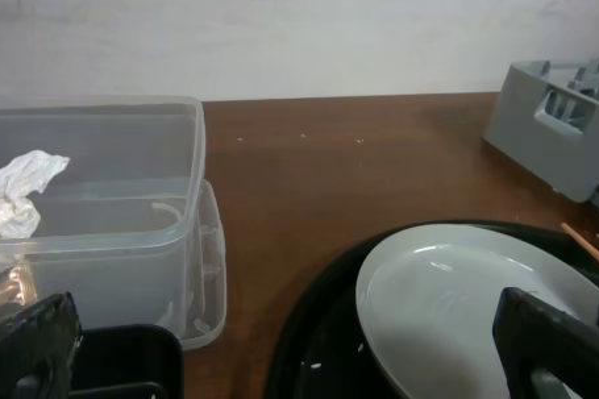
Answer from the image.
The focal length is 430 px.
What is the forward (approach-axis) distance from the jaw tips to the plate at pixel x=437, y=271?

198 millimeters from the fingertips.

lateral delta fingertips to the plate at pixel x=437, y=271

Best guess: 118 millimeters right.

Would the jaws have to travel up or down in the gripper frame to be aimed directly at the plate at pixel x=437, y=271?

Move the gripper down.

